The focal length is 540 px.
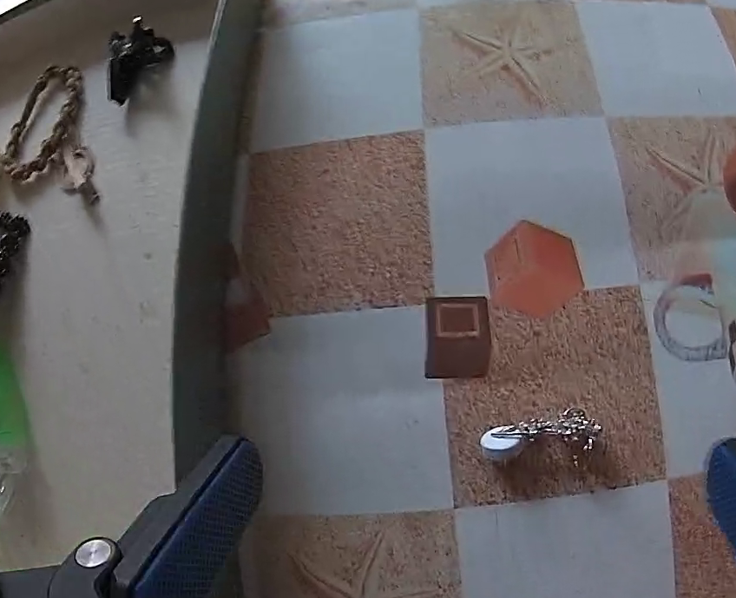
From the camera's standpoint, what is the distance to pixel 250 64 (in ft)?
0.679

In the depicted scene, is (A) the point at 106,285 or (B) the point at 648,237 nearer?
(B) the point at 648,237

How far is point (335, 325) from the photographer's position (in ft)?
0.566

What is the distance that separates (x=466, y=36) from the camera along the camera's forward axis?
0.193m

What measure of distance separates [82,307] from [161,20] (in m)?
0.139

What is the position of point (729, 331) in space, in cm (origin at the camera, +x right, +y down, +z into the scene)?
(11.7, 1.1, 14.6)

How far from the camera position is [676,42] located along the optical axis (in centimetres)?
17.6

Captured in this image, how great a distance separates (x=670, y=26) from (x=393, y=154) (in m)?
0.133

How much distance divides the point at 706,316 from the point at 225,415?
0.162 meters

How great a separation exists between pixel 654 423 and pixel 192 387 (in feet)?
0.459

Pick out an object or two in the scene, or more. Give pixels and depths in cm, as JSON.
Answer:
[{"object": "tray", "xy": [217, 180], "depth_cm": 17.7}, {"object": "small silver brooch", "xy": [533, 430], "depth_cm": 14.6}]

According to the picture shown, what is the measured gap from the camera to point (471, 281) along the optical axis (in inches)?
6.60

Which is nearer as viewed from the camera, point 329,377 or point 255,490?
point 255,490

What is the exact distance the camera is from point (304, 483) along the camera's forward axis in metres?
0.162

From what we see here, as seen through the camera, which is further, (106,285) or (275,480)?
(106,285)

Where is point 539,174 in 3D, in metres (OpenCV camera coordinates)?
(0.058, -0.043, 0.172)

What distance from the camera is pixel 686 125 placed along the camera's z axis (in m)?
0.166

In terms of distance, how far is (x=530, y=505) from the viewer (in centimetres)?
14.7
